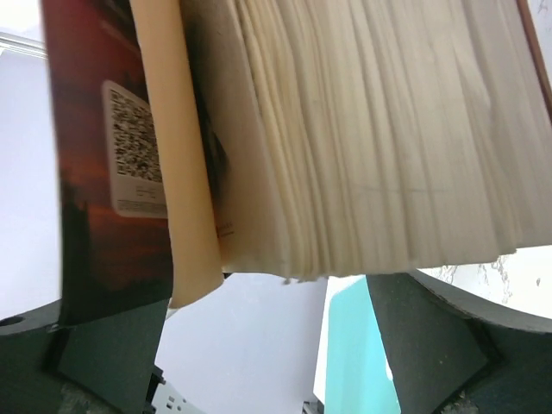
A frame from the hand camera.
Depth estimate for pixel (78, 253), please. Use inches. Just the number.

2.2

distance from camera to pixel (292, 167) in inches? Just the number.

2.4

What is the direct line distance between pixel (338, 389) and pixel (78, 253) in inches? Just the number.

26.0

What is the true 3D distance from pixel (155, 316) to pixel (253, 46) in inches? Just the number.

4.0

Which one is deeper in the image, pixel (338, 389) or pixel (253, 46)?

pixel (338, 389)

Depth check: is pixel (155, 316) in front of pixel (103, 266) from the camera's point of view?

no

